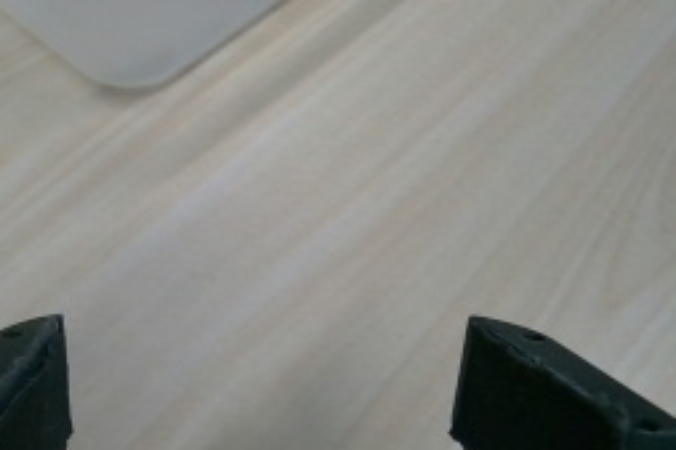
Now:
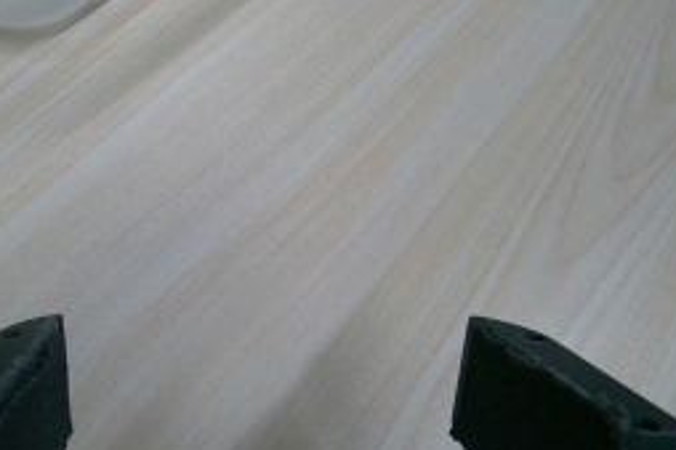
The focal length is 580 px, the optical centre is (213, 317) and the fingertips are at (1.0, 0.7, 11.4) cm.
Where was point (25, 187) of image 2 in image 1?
[131, 222]
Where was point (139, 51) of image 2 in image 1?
[229, 108]
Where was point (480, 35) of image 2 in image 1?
[535, 97]
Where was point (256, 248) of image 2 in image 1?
[330, 283]
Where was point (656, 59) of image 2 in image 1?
out of view
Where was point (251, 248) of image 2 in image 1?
[326, 282]
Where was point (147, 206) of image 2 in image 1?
[236, 242]
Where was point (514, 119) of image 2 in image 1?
[567, 173]
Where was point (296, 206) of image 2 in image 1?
[366, 246]
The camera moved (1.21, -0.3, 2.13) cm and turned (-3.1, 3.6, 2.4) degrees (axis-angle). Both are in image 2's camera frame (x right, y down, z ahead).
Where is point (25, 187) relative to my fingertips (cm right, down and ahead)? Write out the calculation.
Same point in image 1: (131, 222)
Lens distortion: small
With the camera's turn undone = (131, 222) rotated by (3.1, -3.6, -2.4) degrees = (88, 193)
Disparity in x = 88 - 25 = 63 px
Pixels from centre = 88 - 213 = -125 px
Depth = (focal length * move right - pixels from centre * move ahead) / disparity = (580 * 1.21 - (-125) * 2.13) / 63 = (701.8 - (-266.25)) / 63 = 968.05 / 63 = 15.4 cm
Right of the camera = (x - centre x) * depth / focal length = (25 - 213) * 15.4 / 580 = -5.0 cm
Down from the camera = (y - centre y) * depth / focal length = (187 - 317) * 15.4 / 580 = -3.5 cm
Offset = (right, down, depth) - fingertips = (-5.0, -3.5, 15.4) - (1.0, 0.7, 11.4) = (-6.0, -4.2, 4.0) cm
If I closed now, would that point be between the fingertips? no
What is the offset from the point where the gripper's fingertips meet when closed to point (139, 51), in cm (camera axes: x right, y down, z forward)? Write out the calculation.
Same point in image 1: (229, 108)
Lens distortion: small
With the camera's turn undone = (229, 108) rotated by (3.1, -3.6, -2.4) degrees = (183, 72)
Disparity in x = 183 - 139 = 44 px
Pixels from centre = 183 - 213 = -30 px
Depth = (focal length * move right - pixels from centre * move ahead) / disparity = (580 * 1.21 - (-30) * 2.13) / 44 = (701.8 - (-63.9)) / 44 = 765.7 / 44 = 17.4 cm
Right of the camera = (x - centre x) * depth / focal length = (139 - 213) * 17.4 / 580 = -2.2 cm
Down from the camera = (y - centre y) * depth / focal length = (51 - 317) * 17.4 / 580 = -8.0 cm
Offset = (right, down, depth) - fingertips = (-2.2, -8.0, 17.4) - (1.0, 0.7, 11.4) = (-3.2, -8.7, 6.0) cm
If I closed now, would that point be between the fingertips? no
